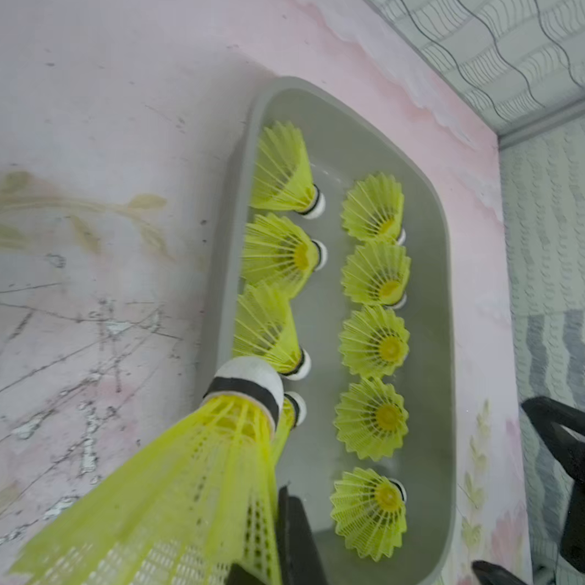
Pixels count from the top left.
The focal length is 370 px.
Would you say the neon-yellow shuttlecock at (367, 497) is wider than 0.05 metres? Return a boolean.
true

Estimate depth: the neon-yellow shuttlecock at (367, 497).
The neon-yellow shuttlecock at (367, 497) sits about 34 centimetres away.

